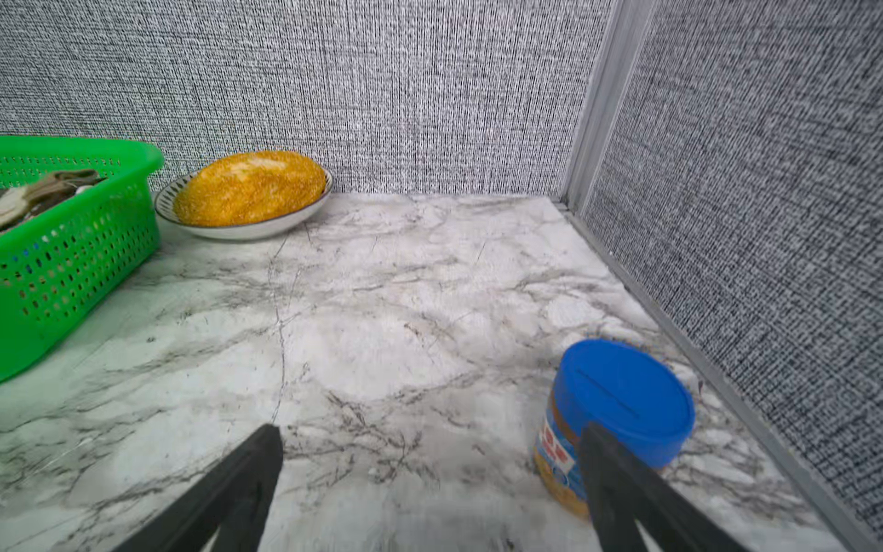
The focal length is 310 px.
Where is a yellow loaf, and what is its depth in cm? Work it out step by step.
Pixel: (249, 189)
Edges: (242, 153), (254, 222)
Size in the image = sqrt((254 - 242)^2 + (222 - 153)^2) = 70 px
Real size ≈ 7.7 cm
Distance = focal length * real size / size in the image = 310 * 7.7 / 70 = 34.1 cm
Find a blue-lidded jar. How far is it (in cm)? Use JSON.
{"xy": [621, 397], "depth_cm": 15.2}
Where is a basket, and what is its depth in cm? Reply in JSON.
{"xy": [71, 249], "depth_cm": 24.4}
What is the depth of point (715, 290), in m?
0.330
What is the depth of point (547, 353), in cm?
26.5
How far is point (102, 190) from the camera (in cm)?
24.9
